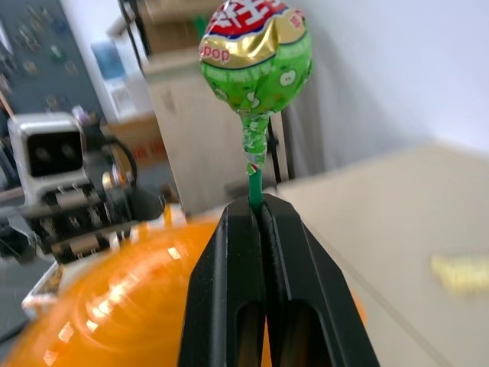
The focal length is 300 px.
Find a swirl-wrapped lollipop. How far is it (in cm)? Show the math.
Pixel: (255, 45)
Edge pixels: (200, 54), (290, 100)
Apparent size = sqrt((290 - 200)^2 + (100 - 54)^2) = 101 px
Actual size: about 3.1 cm
Distance = focal length * actual size / apparent size = 300 * 3.1 / 101 = 9.2 cm
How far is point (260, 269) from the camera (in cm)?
6.3
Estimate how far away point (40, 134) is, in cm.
20.2
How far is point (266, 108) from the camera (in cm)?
9.1
